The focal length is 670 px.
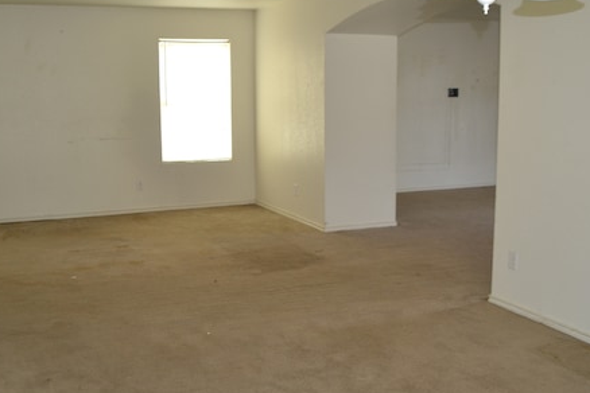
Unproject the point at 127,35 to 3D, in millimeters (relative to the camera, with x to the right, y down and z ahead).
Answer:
(-1911, -1834, 7555)

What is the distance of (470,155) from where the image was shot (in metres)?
9.58

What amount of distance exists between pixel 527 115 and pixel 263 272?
7.60 feet

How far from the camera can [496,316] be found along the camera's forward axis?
14.0ft

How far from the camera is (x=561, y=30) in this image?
3.86 m

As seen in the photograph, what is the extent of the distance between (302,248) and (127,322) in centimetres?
222

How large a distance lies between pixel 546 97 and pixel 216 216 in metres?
4.43

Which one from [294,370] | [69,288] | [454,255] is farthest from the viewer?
[454,255]

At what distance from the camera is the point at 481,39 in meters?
9.44

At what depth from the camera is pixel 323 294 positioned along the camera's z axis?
15.6 ft

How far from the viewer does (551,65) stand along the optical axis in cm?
395

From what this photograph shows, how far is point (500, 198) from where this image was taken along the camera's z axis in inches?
174

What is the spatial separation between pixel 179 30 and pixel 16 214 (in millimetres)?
2792

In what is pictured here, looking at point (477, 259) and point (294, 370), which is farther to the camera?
point (477, 259)

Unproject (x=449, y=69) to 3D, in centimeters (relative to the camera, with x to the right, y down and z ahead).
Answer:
(215, -177, 932)

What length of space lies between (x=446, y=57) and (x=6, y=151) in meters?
5.82

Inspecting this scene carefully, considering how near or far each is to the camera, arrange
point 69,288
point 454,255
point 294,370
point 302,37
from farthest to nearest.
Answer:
point 302,37, point 454,255, point 69,288, point 294,370

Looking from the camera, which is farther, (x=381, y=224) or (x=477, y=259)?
(x=381, y=224)

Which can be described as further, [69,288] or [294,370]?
[69,288]

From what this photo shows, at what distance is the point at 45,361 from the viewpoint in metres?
3.58

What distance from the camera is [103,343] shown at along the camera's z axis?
3.82m

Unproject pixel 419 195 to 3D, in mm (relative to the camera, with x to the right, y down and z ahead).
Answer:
(1657, -10, 8940)

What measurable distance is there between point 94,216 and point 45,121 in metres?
1.20
